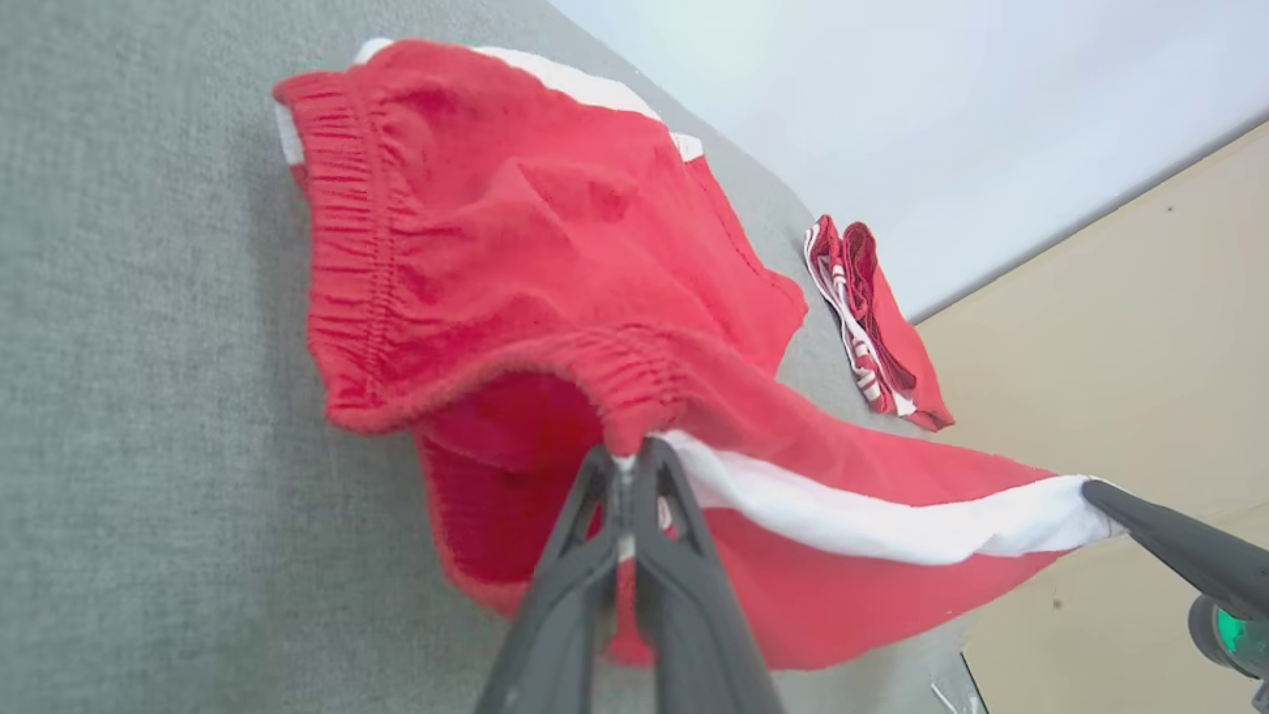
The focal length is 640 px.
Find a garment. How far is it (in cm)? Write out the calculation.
Position in the image: (875, 517)
Endpoints: (281, 118), (897, 639)
Apparent size = sqrt((897 - 281)^2 + (639 - 118)^2) = 807 px
Physical size: about 25.6 cm
Distance = focal length * physical size / apparent size = 640 * 25.6 / 807 = 20.3 cm
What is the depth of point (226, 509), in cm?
14.7
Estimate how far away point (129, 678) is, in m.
0.123
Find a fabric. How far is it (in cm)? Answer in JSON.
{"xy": [887, 354], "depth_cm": 52.0}
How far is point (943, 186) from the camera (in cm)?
104.7
